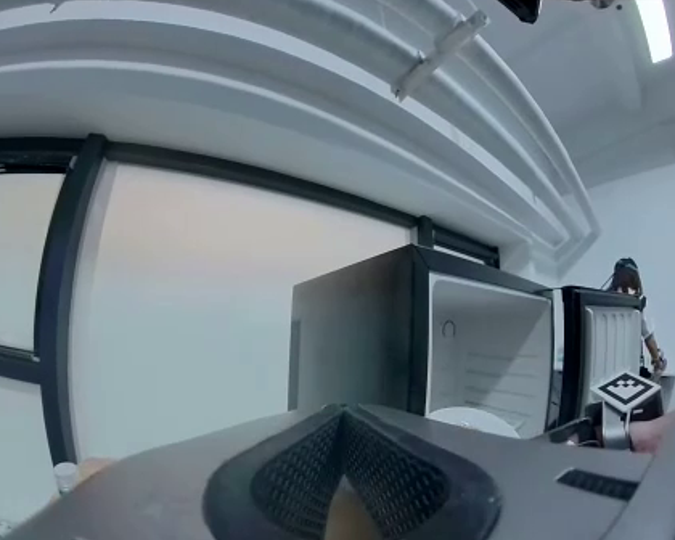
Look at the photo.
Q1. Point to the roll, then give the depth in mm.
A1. not in frame

Q2. Tell me how far into the scene the spot at 378,458 sits, measured from the camera. Measure in mm. Leave out the unit.
A2. 76

